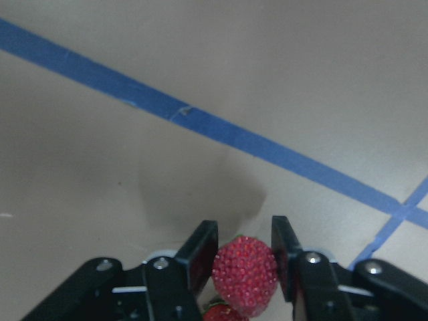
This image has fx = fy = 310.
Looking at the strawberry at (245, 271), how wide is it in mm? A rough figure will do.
Maybe 29 mm.
